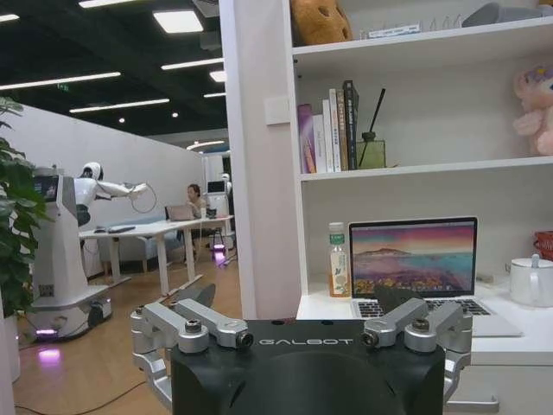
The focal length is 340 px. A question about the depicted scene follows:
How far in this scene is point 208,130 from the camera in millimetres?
6464

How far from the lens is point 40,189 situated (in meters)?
2.501

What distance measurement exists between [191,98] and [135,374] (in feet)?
17.245

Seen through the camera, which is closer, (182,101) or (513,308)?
(513,308)

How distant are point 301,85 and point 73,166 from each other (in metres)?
3.881

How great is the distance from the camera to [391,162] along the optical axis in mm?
1132

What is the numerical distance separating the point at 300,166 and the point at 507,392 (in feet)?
2.208

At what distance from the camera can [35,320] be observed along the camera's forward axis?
2.491 m

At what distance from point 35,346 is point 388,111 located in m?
2.870

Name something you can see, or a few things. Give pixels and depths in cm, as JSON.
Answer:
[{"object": "small green-capped bottle", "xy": [339, 260], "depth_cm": 91.6}]

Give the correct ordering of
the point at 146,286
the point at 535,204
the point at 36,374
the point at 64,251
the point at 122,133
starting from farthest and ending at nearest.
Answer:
the point at 122,133, the point at 146,286, the point at 64,251, the point at 36,374, the point at 535,204

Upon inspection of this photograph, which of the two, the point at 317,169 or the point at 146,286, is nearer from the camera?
the point at 317,169

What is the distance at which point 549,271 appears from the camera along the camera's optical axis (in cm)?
75.8

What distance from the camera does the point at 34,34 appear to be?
16.316 feet

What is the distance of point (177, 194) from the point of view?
6.343m

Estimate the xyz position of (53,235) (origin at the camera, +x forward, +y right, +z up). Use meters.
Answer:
(2.513, -1.665, -0.174)

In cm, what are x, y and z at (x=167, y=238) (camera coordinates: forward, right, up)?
(493.9, -158.8, -37.7)

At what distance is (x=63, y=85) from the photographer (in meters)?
6.610
